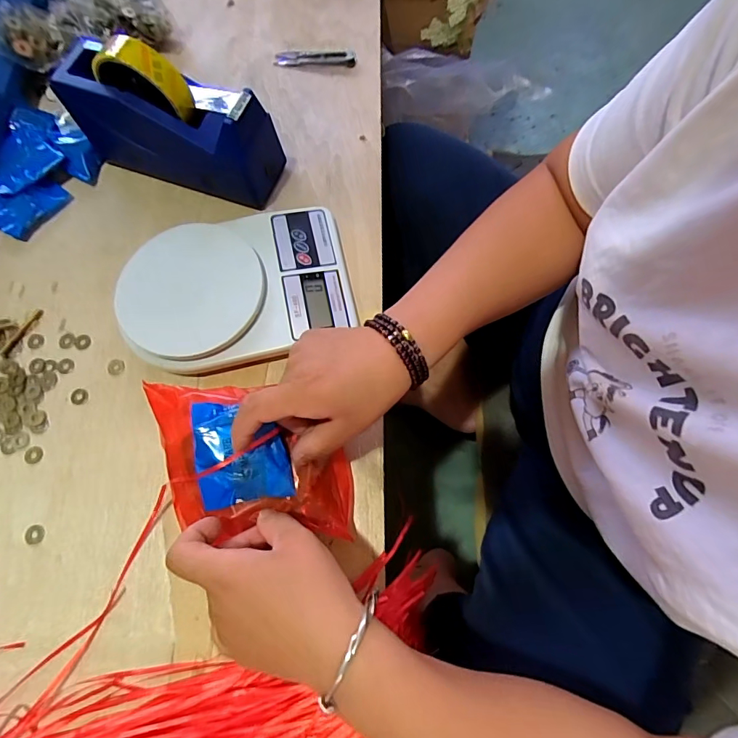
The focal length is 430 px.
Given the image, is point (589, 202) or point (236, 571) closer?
point (236, 571)

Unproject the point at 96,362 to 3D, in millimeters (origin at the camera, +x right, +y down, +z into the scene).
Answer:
(-263, -6, 419)

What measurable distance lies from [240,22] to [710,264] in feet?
2.025

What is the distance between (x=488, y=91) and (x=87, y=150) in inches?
20.51

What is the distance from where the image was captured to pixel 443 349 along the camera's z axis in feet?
1.069

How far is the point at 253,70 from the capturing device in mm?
519

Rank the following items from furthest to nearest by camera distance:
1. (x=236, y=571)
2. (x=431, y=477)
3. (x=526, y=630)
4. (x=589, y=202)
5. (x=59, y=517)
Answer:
1. (x=431, y=477)
2. (x=59, y=517)
3. (x=526, y=630)
4. (x=589, y=202)
5. (x=236, y=571)

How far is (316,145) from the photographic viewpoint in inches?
19.31

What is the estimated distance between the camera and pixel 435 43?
25.30 inches

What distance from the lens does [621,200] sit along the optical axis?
0.817ft

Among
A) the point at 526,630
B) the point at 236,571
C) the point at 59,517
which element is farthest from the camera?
the point at 59,517

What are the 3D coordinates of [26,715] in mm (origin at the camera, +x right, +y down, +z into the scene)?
(-253, 256, 320)

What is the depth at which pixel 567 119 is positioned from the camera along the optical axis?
1.002 metres

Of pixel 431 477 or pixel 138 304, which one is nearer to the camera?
pixel 138 304

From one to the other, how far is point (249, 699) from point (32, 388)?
1.103 ft

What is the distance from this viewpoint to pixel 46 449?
0.393 metres

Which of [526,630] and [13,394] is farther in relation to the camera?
[13,394]

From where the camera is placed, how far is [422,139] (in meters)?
0.558

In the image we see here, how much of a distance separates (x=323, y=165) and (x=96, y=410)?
0.345 m

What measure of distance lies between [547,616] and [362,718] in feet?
0.591

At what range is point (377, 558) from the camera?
13.93 inches

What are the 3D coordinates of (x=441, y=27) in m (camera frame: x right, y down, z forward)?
(0.104, -0.494, 0.625)

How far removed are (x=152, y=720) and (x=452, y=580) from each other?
1.296 ft
